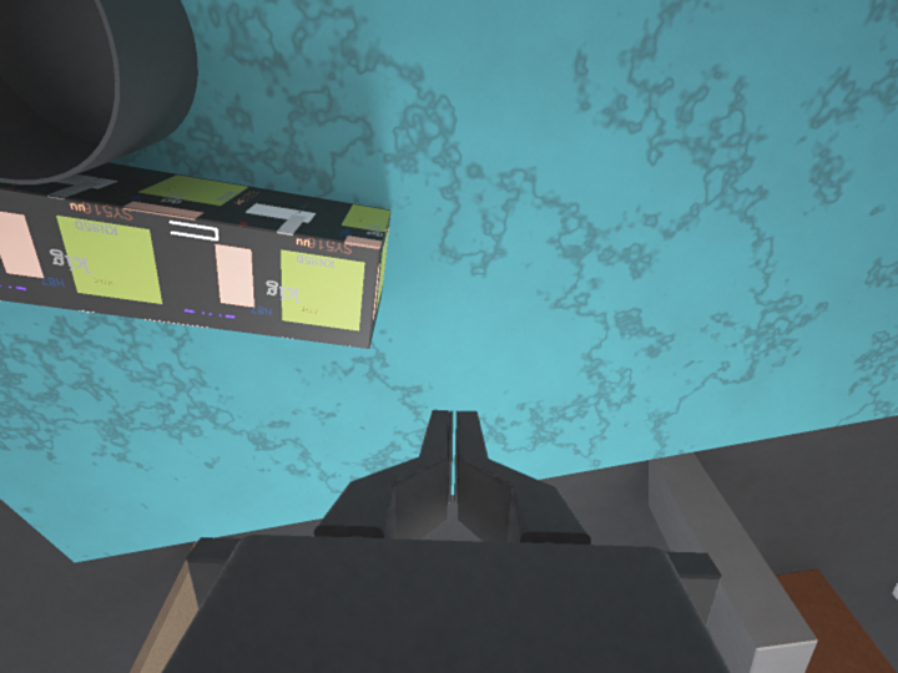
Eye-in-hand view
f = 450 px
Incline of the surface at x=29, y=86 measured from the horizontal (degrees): 0 degrees
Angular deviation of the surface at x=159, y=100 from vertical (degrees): 2 degrees
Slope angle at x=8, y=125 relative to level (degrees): 87 degrees
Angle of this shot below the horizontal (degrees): 58 degrees
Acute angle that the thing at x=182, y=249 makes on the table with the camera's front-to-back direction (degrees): 77 degrees
